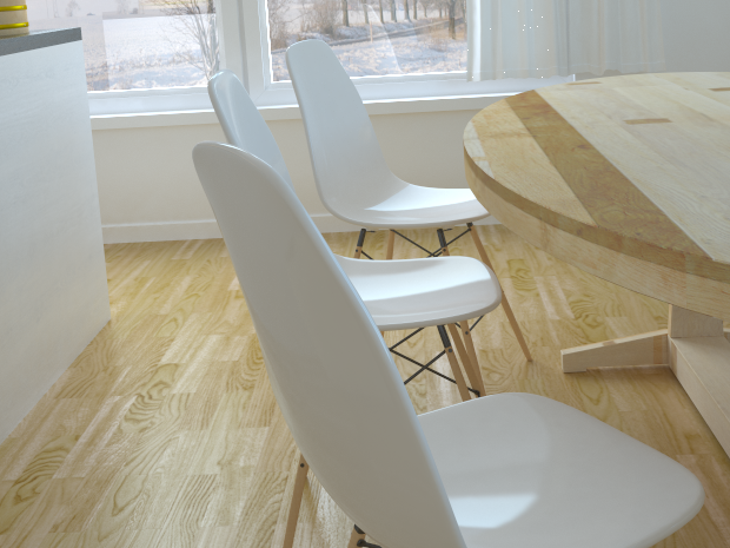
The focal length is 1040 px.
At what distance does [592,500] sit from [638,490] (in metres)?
0.05

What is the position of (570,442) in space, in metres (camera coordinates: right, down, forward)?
(0.26, 0.21, 1.34)

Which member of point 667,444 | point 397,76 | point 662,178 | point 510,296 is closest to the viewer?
point 662,178

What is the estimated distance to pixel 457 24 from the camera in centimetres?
424

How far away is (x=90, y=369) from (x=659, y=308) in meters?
1.70

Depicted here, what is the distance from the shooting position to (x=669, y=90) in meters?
2.58

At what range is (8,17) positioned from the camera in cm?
289

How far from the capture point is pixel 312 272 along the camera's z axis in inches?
36.8

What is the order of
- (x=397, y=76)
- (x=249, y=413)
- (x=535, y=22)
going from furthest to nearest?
(x=397, y=76)
(x=535, y=22)
(x=249, y=413)

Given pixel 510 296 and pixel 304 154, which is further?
pixel 304 154

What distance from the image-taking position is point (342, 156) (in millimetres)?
2722

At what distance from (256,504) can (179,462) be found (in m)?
0.29

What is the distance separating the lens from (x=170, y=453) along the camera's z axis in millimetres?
2476

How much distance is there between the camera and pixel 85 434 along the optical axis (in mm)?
2607

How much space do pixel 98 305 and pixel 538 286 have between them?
1431 mm

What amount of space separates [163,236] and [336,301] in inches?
142

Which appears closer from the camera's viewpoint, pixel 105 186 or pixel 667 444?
pixel 667 444

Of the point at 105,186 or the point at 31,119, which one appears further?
the point at 105,186

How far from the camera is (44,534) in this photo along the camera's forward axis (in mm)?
2160

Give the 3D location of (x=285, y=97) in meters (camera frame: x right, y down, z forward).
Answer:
(-0.33, -0.74, 4.32)

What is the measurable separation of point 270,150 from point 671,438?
1110 mm

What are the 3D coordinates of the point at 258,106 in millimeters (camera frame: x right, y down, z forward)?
(-446, -697, 4312)

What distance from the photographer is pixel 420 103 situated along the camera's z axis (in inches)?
165
